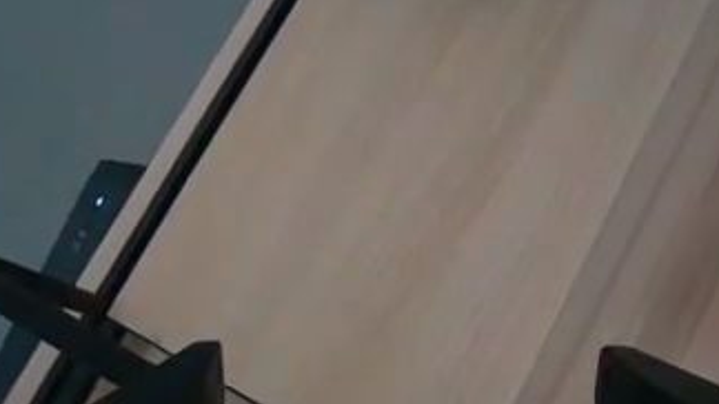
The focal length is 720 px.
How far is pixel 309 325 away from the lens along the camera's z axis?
34.3 centimetres

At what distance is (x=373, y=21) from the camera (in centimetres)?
38.8

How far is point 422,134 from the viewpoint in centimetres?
36.8

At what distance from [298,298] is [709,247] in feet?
0.731

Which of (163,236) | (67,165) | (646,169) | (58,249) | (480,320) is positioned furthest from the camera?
(67,165)

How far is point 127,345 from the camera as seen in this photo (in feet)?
1.190

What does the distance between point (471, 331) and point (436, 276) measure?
3.2 cm

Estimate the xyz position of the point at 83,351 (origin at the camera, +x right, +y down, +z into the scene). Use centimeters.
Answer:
(-8.2, 4.5, 21.1)

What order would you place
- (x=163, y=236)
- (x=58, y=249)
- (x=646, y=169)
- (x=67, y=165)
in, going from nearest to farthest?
(x=163, y=236) < (x=646, y=169) < (x=58, y=249) < (x=67, y=165)

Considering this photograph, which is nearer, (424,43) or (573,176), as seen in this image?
(573,176)

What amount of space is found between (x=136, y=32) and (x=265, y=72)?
1155mm

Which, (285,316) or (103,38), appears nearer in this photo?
(285,316)

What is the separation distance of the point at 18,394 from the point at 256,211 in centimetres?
16.6

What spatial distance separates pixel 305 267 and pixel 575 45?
0.180 meters

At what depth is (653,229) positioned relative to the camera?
1.280 ft

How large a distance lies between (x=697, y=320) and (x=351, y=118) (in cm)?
21.1

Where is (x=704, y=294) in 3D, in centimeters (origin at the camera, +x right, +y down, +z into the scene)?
(18.4, 4.9, 37.7)

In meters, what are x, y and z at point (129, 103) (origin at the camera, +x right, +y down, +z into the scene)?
(-0.439, -0.186, 1.395)

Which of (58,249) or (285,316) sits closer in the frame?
(285,316)

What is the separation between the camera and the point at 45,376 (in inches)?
14.76

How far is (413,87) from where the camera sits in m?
0.376

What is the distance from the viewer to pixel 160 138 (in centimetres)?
136.5

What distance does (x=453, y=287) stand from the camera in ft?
1.128
